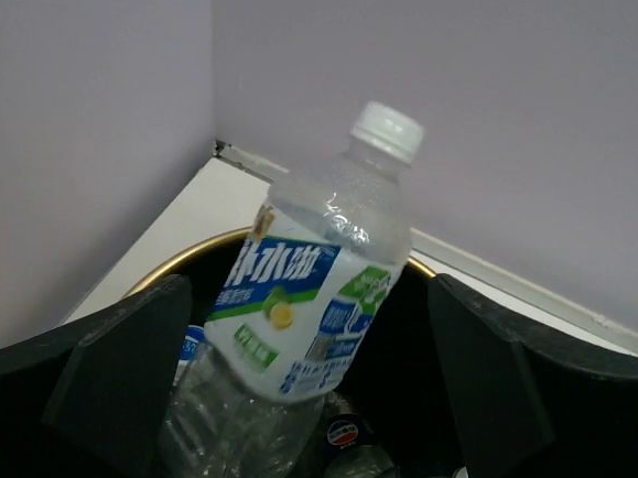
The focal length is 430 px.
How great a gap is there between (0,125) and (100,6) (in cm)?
12.7

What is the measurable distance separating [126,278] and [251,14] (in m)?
0.34

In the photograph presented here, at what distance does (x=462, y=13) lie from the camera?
404 millimetres

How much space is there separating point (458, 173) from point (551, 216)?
12.5 centimetres

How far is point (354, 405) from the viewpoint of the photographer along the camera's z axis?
38.7cm

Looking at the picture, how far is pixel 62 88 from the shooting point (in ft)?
1.16

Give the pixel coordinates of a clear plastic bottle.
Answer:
(321, 263)

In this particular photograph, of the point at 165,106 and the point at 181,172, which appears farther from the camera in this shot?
the point at 181,172

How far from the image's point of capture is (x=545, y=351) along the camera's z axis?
81 mm

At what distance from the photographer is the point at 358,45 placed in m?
0.47

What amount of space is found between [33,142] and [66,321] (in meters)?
0.21

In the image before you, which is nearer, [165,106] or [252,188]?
[165,106]

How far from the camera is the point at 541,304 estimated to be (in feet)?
1.96

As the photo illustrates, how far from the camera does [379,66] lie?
0.48 m

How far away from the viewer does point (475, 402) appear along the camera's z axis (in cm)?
10.8

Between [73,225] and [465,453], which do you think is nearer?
[465,453]

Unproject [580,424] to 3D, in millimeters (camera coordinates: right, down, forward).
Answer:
(39, 28, 64)

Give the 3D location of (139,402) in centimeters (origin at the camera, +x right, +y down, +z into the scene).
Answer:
(-4.6, 4.2, 11.2)
